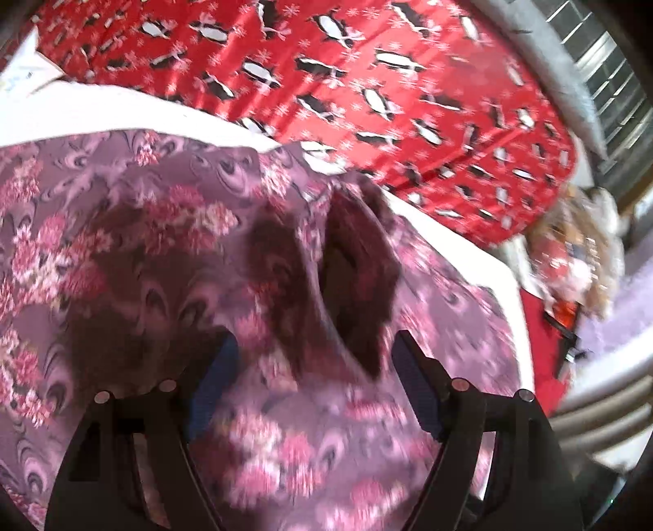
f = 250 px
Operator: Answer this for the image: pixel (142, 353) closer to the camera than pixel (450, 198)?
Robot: yes
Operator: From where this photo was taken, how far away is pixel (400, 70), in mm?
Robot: Pixel (400, 70) is at a depth of 209 millimetres.
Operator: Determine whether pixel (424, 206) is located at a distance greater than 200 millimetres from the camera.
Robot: yes
